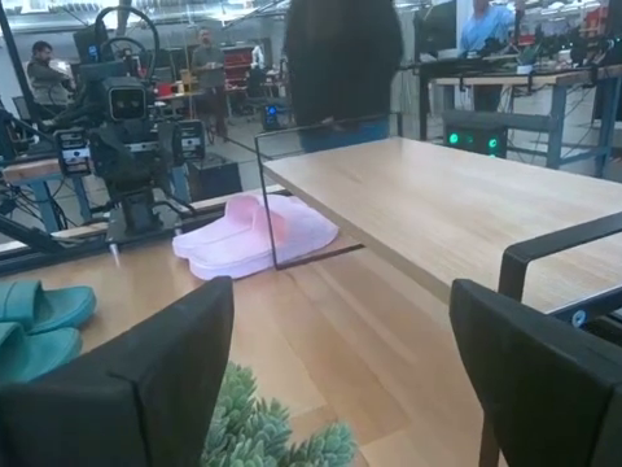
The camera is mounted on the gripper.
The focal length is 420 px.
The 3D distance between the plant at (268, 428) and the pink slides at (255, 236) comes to 475 mm.
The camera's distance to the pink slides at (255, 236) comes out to 632 mm.
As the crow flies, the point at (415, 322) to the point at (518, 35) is 4196 mm.
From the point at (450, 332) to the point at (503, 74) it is 3748 mm.
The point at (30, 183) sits 1824 mm from the camera.
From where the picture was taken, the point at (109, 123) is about 539 mm away.
